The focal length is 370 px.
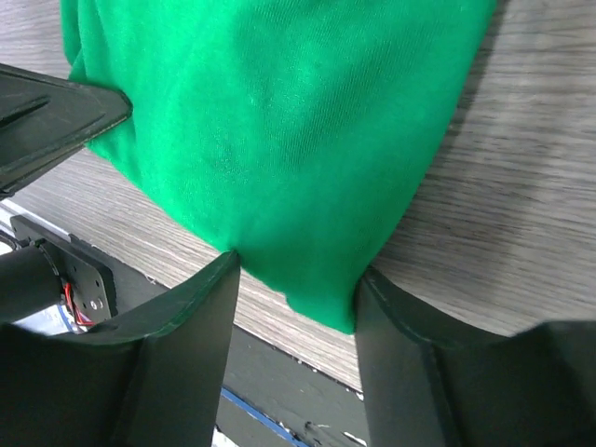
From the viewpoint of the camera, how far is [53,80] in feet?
0.594

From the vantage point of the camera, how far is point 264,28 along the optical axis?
0.115m

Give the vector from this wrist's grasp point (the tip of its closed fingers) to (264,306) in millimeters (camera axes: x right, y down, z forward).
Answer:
(-16, 27, 47)

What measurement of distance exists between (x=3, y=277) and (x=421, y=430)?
14.23 inches

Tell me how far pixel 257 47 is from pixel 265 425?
0.708ft

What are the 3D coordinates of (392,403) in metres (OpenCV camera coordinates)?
(0.020, 0.039, 0.079)

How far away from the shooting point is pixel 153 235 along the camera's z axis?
0.800 ft

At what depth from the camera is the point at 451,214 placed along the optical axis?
4.79 inches

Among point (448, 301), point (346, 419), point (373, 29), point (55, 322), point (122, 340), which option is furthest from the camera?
point (55, 322)

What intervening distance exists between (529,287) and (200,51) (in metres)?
0.139

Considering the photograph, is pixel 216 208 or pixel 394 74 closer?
pixel 394 74

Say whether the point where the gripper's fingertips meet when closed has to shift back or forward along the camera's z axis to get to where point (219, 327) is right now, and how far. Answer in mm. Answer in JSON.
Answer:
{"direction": "back", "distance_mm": 39}

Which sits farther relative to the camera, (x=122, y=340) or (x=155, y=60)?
(x=155, y=60)

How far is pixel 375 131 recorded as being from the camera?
0.110m

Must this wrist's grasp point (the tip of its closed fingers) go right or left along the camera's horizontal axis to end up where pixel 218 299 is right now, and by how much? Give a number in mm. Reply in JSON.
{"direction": "left", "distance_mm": 21}

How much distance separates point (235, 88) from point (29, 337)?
4.35 inches

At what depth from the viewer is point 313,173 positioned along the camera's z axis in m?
0.123

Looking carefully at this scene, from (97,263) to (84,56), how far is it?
0.179 metres

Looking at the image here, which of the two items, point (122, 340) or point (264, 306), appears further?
point (264, 306)

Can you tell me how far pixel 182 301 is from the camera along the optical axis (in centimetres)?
9.4

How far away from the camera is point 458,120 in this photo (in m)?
0.112

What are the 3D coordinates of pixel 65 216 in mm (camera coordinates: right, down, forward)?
(-212, -6, 327)

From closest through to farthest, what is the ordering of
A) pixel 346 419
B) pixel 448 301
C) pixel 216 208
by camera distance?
pixel 448 301, pixel 216 208, pixel 346 419

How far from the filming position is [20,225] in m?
0.390

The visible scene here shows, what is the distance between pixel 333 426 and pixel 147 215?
0.561 feet

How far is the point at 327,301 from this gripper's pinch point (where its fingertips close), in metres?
0.022

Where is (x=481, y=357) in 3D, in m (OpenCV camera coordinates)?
(0.023, 0.017, 0.045)
